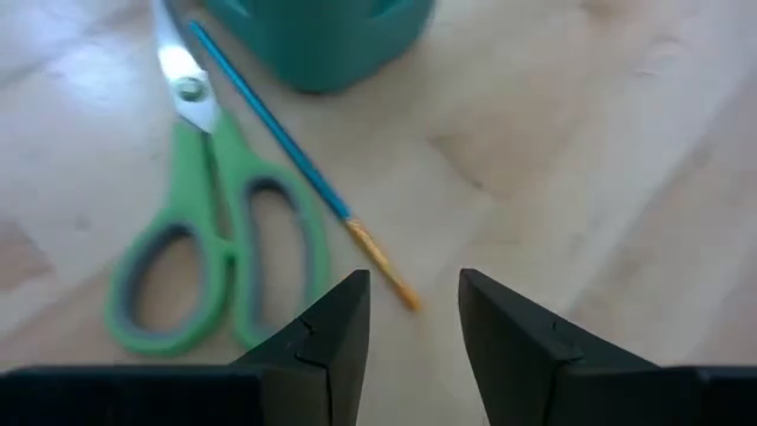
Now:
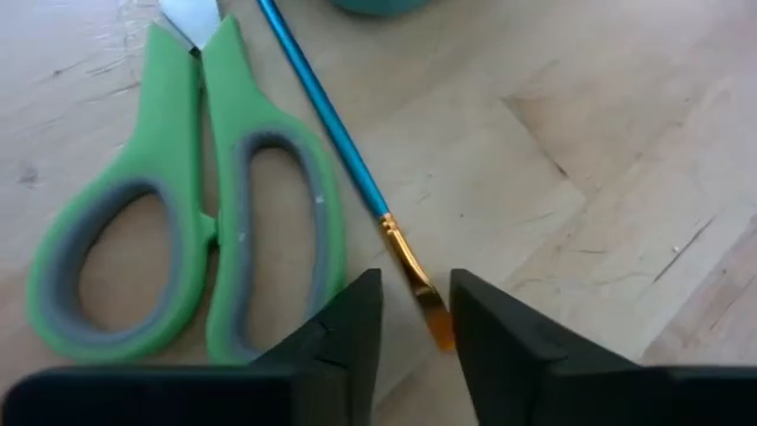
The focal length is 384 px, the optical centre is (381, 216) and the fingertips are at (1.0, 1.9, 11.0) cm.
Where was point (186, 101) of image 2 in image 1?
[200, 167]
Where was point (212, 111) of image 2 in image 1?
[219, 172]
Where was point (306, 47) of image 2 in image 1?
[282, 120]
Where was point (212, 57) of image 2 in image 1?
[217, 138]
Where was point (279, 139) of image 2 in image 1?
[268, 182]
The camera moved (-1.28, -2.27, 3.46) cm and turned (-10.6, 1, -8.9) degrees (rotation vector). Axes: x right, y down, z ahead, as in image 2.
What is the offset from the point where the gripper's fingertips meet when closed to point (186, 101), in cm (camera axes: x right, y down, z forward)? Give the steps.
Match in image 1: (200, 167)
Lens distortion: small
With the camera's turn undone = (200, 167) rotated by (10.6, -1, 8.9) degrees = (199, 61)
Shift in y = 61 - 101 = -40 px
Pixels from centre = 61 - 216 = -155 px
Depth = (focal length · move down - pixels from centre · move ahead) / shift = (384 · (-2.27) - (-155) · 3.46) / (-40) = (-871.68 - (-536.3)) / (-40) = -335.38 / (-40) = 8.4 cm
Right of the camera = (x - centre x) · depth / focal length = (186 - 381) · 8.4 / 384 = -4.3 cm
Down from the camera = (y - centre y) · depth / focal length = (101 - 216) · 8.4 / 384 = -2.5 cm
From the fingertips = (right, down, depth) - fingertips = (-4.3, -2.5, 8.4) - (1.0, 1.9, 11.0) = (-5.3, -4.4, -2.6) cm
Would closing now pinch that exact spot? no
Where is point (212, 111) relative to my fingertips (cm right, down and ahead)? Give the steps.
Match in image 1: (219, 172)
Lens distortion: small
With the camera's turn undone = (219, 172) rotated by (10.6, -1, 8.9) degrees = (218, 70)
Shift in y = 70 - 111 = -41 px
Pixels from centre = 70 - 216 = -146 px
Depth = (focal length · move down - pixels from centre · move ahead) / shift = (384 · (-2.27) - (-146) · 3.46) / (-41) = (-871.68 - (-505.16)) / (-41) = -366.52 / (-41) = 8.9 cm
Right of the camera = (x - centre x) · depth / focal length = (212 - 381) · 8.9 / 384 = -3.9 cm
Down from the camera = (y - centre y) · depth / focal length = (111 - 216) · 8.9 / 384 = -2.4 cm
From the fingertips = (right, down, depth) - fingertips = (-3.9, -2.4, 8.9) - (1.0, 1.9, 11.0) = (-4.9, -4.3, -2.1) cm
Would closing now pinch that exact spot? no
